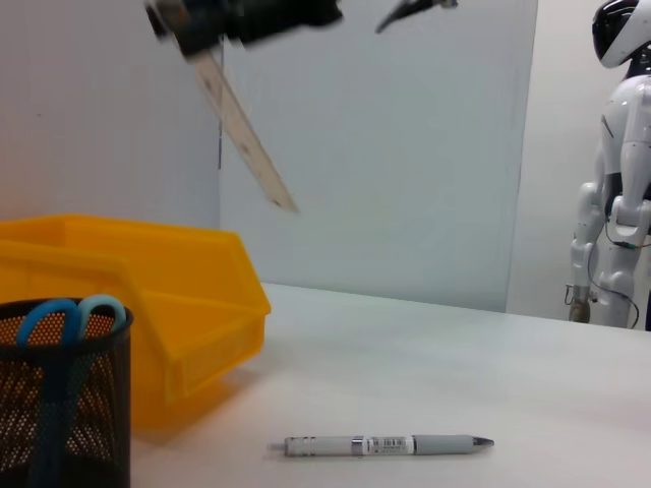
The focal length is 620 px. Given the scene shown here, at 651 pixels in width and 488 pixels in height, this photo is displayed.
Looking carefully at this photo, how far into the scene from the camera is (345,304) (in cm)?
77.2

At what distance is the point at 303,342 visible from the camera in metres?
0.62

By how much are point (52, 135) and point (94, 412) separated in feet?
1.15

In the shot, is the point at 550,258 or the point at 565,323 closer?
the point at 565,323

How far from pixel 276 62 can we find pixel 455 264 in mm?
356

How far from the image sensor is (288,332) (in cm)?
64.9

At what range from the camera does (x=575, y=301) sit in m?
2.18

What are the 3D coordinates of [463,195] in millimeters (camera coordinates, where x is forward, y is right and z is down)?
(776, 181, -64)

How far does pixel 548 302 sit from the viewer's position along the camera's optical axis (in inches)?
94.42

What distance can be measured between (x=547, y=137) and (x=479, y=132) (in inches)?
67.94

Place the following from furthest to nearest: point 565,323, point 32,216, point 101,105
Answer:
1. point 565,323
2. point 101,105
3. point 32,216

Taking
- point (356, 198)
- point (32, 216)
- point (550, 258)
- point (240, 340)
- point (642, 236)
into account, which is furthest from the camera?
point (550, 258)

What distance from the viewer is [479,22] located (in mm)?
749

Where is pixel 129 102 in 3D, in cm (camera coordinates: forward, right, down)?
(67.0, -20.3, -15.6)

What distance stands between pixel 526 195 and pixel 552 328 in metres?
1.78

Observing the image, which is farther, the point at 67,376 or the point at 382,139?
the point at 382,139

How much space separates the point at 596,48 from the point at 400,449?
6.234 feet

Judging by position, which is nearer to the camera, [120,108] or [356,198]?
[120,108]

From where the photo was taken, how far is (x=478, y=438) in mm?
417

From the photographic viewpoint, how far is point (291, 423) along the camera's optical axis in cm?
44.1

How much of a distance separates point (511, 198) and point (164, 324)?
17.71 inches

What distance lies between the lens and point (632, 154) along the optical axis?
72.11 inches

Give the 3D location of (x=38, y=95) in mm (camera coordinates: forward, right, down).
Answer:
(550, -246, -134)
